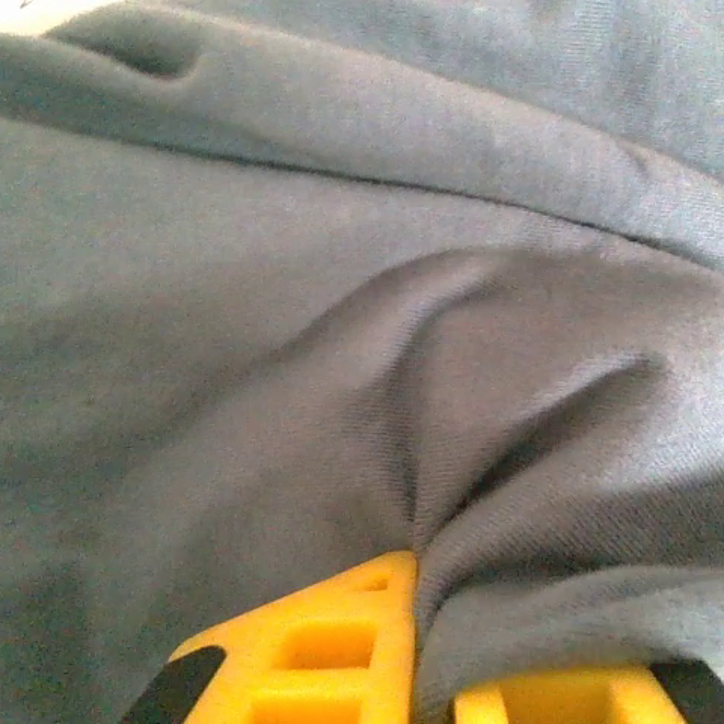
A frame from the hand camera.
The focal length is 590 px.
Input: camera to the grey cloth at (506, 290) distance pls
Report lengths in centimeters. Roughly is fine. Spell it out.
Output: Ten centimetres
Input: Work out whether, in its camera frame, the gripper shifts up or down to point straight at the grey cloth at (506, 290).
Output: Up
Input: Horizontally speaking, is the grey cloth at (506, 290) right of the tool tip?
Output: Yes
